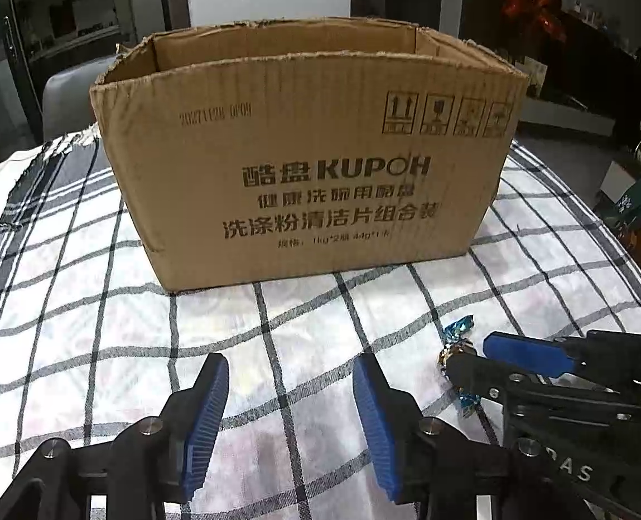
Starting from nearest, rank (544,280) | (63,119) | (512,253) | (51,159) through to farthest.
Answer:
(544,280) → (512,253) → (51,159) → (63,119)

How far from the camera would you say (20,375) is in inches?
6.48

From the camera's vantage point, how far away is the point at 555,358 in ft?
0.467

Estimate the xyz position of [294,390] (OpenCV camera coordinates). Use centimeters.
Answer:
(-1.4, 7.3, 18.2)

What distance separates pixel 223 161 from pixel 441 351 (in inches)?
6.44

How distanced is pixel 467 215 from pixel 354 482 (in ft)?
0.599

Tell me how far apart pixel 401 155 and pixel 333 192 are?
42 millimetres

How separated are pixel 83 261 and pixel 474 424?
317mm

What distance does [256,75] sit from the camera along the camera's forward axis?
0.129 m

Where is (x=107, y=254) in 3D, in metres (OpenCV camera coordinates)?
(-0.179, -0.006, 0.250)

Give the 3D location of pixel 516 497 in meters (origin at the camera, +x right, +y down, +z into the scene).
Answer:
(0.048, 0.055, 0.057)

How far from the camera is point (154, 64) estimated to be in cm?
21.5

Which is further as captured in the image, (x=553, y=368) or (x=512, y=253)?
(x=512, y=253)

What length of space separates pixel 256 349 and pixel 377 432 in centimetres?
12.6

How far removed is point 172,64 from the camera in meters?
0.228

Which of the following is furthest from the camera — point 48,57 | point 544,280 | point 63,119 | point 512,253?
point 48,57

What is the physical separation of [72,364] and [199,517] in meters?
0.133

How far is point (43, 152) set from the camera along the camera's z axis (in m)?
0.411

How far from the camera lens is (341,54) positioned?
13.0 cm

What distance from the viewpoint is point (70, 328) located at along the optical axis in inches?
7.78

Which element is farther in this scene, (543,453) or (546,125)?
(546,125)

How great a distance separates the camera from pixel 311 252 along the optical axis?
0.220m

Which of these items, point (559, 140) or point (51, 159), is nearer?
point (51, 159)
